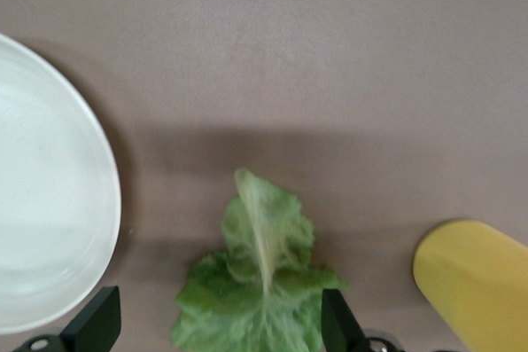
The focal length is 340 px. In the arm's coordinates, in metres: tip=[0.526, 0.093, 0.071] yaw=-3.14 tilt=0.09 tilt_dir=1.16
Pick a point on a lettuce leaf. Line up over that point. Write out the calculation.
Lettuce leaf: pixel (247, 325)
Spot straight below the gripper: (233, 241)
Error right in the image ≈ 0.010 m
Error up in the image ≈ -0.057 m
Image right, in the arm's axes = (cos(yaw), sin(yaw)) = (cos(-3.14), sin(-3.14)) = (-1.000, -0.002)
Image up, in the arm's axes = (-sin(yaw), cos(yaw)) = (0.002, -1.000)
Move = error right * image right + error up * image up = 0.010 * (-1.000, -0.002) + (-0.057) * (0.002, -1.000) = (-0.010, 0.057) m
Target = tip + move = (0.526, 0.093) + (-0.010, 0.057) = (0.516, 0.150) m
Distance to move = sqrt((-0.010)^2 + 0.057^2) = 0.058 m
Already lined up (within 0.02 m)? 0.058 >= 0.02, so no
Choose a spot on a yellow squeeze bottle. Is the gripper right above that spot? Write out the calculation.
Yellow squeeze bottle: pixel (469, 268)
Spot straight below the gripper: (233, 241)
Error right in the image ≈ 0.135 m
Error up in the image ≈ 0.000 m
Image right, in the arm's axes = (cos(yaw), sin(yaw)) = (cos(-3.14), sin(-3.14)) = (-1.000, -0.002)
Image up, in the arm's axes = (-sin(yaw), cos(yaw)) = (0.002, -1.000)
Move = error right * image right + error up * image up = 0.135 * (-1.000, -0.002) + 0.000 * (0.002, -1.000) = (-0.135, 0.000) m
Target = tip + move = (0.526, 0.093) + (-0.135, 0.000) = (0.391, 0.093) m
Distance to move = sqrt((-0.135)^2 + 0.000^2) = 0.135 m
Lined up (within 0.02 m)? 0.135 >= 0.02, so no
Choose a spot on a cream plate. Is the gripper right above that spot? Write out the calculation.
Cream plate: pixel (41, 191)
Spot straight below the gripper: (233, 241)
Error right in the image ≈ -0.129 m
Error up in the image ≈ 0.034 m
Image right, in the arm's axes = (cos(yaw), sin(yaw)) = (cos(-3.14), sin(-3.14)) = (-1.000, -0.002)
Image up, in the arm's axes = (-sin(yaw), cos(yaw)) = (0.002, -1.000)
Move = error right * image right + error up * image up = -0.129 * (-1.000, -0.002) + 0.034 * (0.002, -1.000) = (0.129, -0.034) m
Target = tip + move = (0.526, 0.093) + (0.129, -0.034) = (0.655, 0.059) m
Distance to move = sqrt(0.129^2 + (-0.034)^2) = 0.133 m
Lined up (within 0.02 m)? 0.133 >= 0.02, so no
